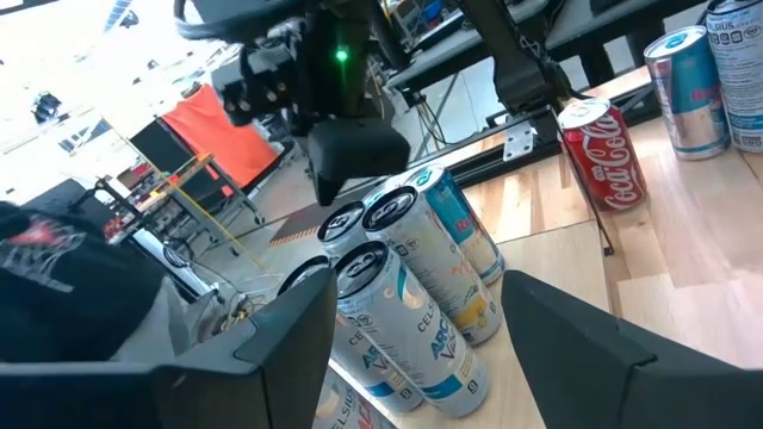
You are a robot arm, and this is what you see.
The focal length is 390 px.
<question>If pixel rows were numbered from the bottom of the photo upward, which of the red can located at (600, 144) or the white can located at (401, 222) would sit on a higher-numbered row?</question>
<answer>the red can</answer>
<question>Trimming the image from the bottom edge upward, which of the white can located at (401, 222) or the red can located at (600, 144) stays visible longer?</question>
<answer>the red can</answer>
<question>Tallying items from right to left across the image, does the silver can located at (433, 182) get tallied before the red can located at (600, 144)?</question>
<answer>no</answer>
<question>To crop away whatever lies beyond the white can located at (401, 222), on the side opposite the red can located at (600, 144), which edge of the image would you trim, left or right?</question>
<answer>left</answer>
